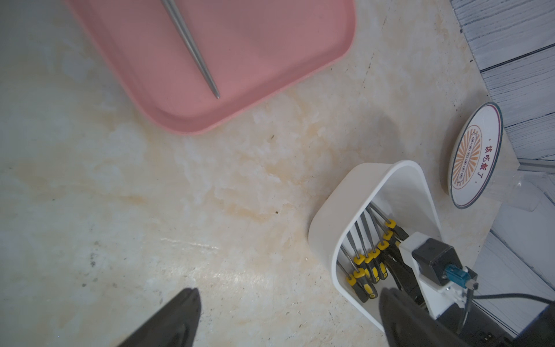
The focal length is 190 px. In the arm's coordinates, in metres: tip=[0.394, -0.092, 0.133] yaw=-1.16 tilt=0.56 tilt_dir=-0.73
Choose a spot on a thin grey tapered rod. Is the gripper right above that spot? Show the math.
Thin grey tapered rod: at (192, 47)
Spot straight below the gripper: (224, 208)
Gap right in the image ≈ -0.016 m
Gap up in the image ≈ 0.128 m
Image right, in the arm's axes = (cos(yaw), sin(yaw)) = (cos(-1.16), sin(-1.16)) = (0.399, -0.917)
Image up, in the arm's axes = (-sin(yaw), cos(yaw)) = (0.917, 0.399)
Move = gap right × image right + gap up × image up = -0.016 × (0.399, -0.917) + 0.128 × (0.917, 0.399) = (0.111, 0.066) m
New position = tip + move = (0.394, -0.092) + (0.111, 0.066) = (0.505, -0.026) m
Distance to move = √(0.111² + 0.066²) = 0.129 m
Lined up (within 0.02 m)? 0.129 ≥ 0.02, so no
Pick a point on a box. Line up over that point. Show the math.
Box: at (346, 216)
Spot straight below the gripper: (224, 208)
Gap right in the image ≈ 0.103 m
Gap up in the image ≈ -0.008 m
Image right, in the arm's axes = (cos(yaw), sin(yaw)) = (cos(-1.16), sin(-1.16)) = (0.399, -0.917)
Image up, in the arm's axes = (-sin(yaw), cos(yaw)) = (0.917, 0.399)
Move = gap right × image right + gap up × image up = 0.103 × (0.399, -0.917) + (-0.008) × (0.917, 0.399) = (0.034, -0.098) m
New position = tip + move = (0.394, -0.092) + (0.034, -0.098) = (0.428, -0.190) m
Distance to move = √(0.034² + (-0.098)²) = 0.104 m
Lined up before moving (within 0.02 m)? 0.104 ≥ 0.02, so no
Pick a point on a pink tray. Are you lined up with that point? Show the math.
Pink tray: at (255, 60)
Spot straight below the gripper: (224, 208)
Gap right in the image ≈ 0.036 m
Gap up in the image ≈ 0.127 m
Image right, in the arm's axes = (cos(yaw), sin(yaw)) = (cos(-1.16), sin(-1.16)) = (0.399, -0.917)
Image up, in the arm's axes = (-sin(yaw), cos(yaw)) = (0.917, 0.399)
Move = gap right × image right + gap up × image up = 0.036 × (0.399, -0.917) + 0.127 × (0.917, 0.399) = (0.131, 0.018) m
New position = tip + move = (0.394, -0.092) + (0.131, 0.018) = (0.525, -0.074) m
Distance to move = √(0.131² + 0.018²) = 0.132 m
Lined up (within 0.02 m)? 0.132 ≥ 0.02, so no
